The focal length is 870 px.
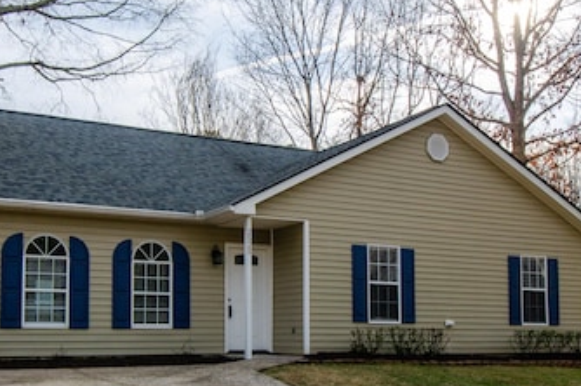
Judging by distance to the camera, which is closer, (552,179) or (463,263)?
(463,263)

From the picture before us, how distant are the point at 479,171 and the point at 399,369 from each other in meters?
5.74

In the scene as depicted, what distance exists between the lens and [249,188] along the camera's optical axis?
17246 mm

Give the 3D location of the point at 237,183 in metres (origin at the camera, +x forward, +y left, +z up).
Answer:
(17.56, 1.08, 0.19)

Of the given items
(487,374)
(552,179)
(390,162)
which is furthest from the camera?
(552,179)

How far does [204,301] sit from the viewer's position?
15.8 m

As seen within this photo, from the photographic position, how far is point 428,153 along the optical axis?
1708 cm

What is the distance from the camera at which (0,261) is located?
45.5ft

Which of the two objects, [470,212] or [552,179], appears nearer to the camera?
[470,212]

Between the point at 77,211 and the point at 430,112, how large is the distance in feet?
22.9

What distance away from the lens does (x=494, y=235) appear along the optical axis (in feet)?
58.6

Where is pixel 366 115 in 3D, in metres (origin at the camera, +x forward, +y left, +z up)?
(29.55, -2.55, 2.62)

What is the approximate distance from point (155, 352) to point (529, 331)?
7798mm

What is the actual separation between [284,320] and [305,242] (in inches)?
64.0

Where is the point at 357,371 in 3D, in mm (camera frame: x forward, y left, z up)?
(12906, -984, -2633)

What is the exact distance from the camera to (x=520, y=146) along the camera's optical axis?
24790 mm

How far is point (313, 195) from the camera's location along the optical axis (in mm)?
15591

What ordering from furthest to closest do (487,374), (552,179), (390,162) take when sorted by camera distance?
1. (552,179)
2. (390,162)
3. (487,374)

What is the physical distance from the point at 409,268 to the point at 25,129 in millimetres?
8006

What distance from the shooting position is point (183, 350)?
608 inches

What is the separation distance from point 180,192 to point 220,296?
207 cm

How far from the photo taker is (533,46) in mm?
24794
